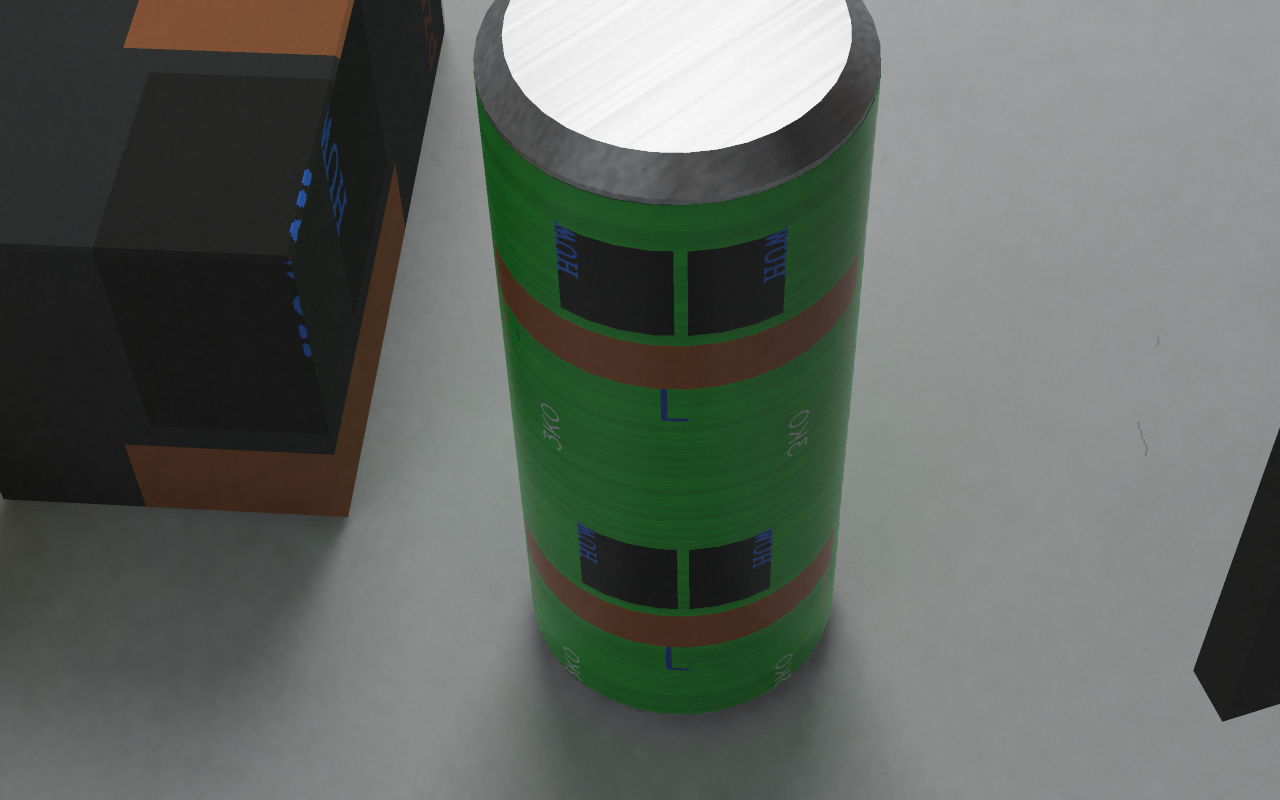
500 millimetres — is the can located at x=679, y=325 closer than that to the camera? (Y/N)
Y

200 millimetres — is the surface at x=143, y=6 closer than that to the camera? (Y/N)
N

100 millimetres — is the surface at x=657, y=191 closer than that to the camera? (Y/N)
N

200 millimetres — is the surface at x=129, y=698 closer than that to the camera? (Y/N)
N

600 millimetres — is the surface at x=482, y=263 closer than that to the camera? (Y/N)
Y

